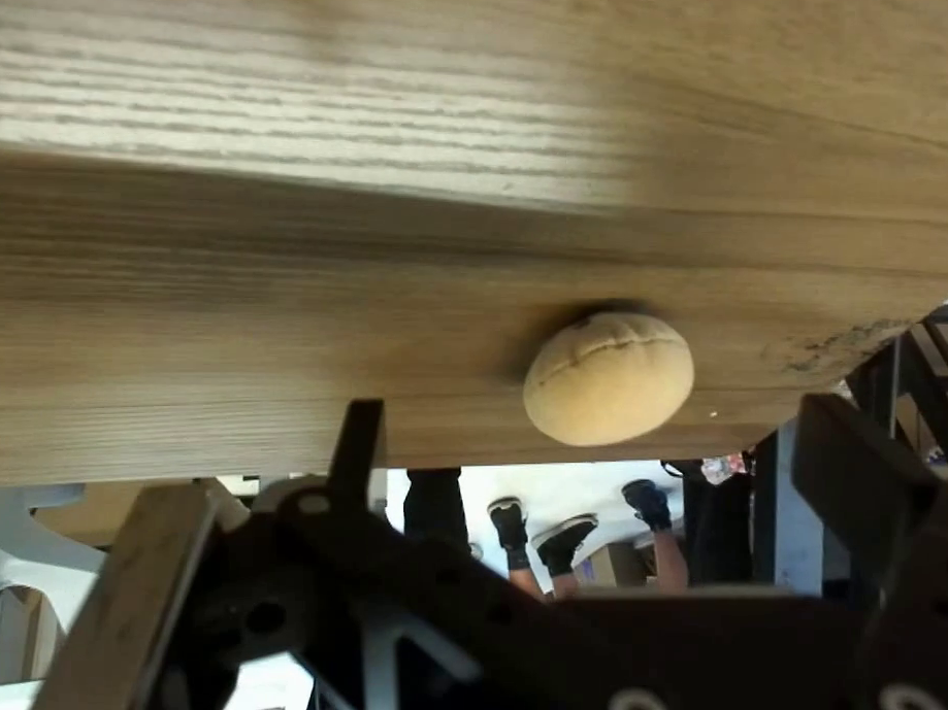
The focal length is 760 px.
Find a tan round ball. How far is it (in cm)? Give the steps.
Position in the image: (612, 373)
Endpoints: (526, 411), (687, 347)
Size in the image = sqrt((687 - 526)**2 + (411 - 347)**2) = 173 px
Physical size ~ 4.8 cm
Distance = focal length * physical size / size in the image = 760 * 4.8 / 173 = 21.1 cm
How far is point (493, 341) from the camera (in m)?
0.22
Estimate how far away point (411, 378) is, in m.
0.23
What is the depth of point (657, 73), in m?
0.15
